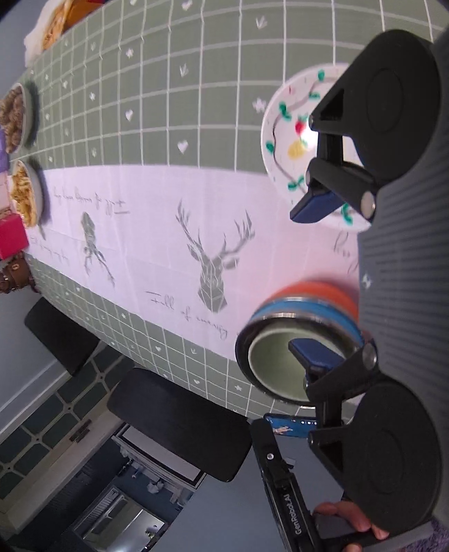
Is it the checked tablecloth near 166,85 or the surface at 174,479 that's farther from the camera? surface at 174,479
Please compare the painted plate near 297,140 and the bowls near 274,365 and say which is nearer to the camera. painted plate
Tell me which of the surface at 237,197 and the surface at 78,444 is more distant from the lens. surface at 78,444
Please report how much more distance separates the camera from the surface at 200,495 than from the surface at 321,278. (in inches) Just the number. 39.6
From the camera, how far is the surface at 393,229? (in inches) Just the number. 1.9
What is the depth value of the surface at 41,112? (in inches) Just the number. 14.2
